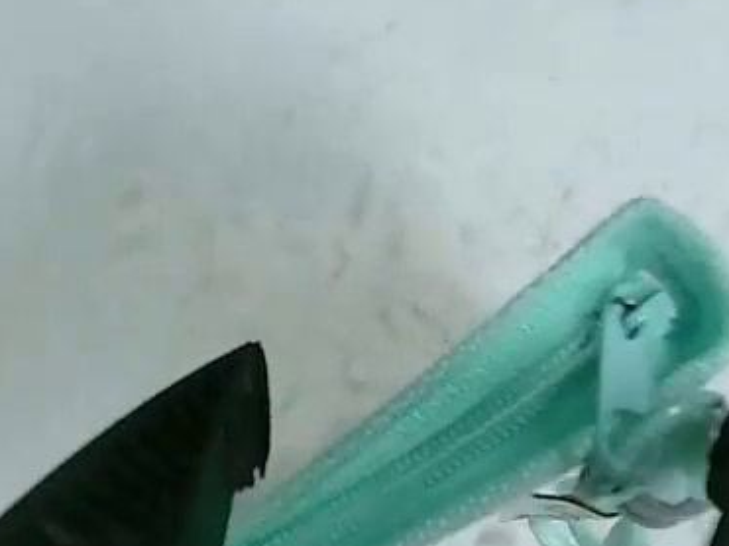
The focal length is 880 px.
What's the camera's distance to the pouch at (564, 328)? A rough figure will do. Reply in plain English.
It's roughly 14 cm from the lens.

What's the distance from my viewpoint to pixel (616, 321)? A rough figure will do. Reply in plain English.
14 cm from the camera.

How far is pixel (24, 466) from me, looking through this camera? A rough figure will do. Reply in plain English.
37 cm.

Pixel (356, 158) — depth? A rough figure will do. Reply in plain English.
Maybe 38 cm.

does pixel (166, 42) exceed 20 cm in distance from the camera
Yes

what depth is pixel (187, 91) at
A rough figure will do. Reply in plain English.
About 40 cm from the camera.

